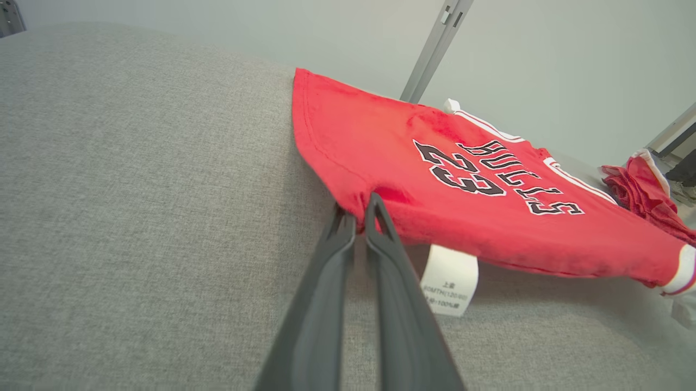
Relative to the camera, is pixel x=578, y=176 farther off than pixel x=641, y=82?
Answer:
No
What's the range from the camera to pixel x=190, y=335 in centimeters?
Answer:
12.3 centimeters
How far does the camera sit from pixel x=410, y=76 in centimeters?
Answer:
70.4 centimeters
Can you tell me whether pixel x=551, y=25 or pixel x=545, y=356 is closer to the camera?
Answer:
Pixel x=545, y=356
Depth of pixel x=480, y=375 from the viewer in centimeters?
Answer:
15.5 centimeters
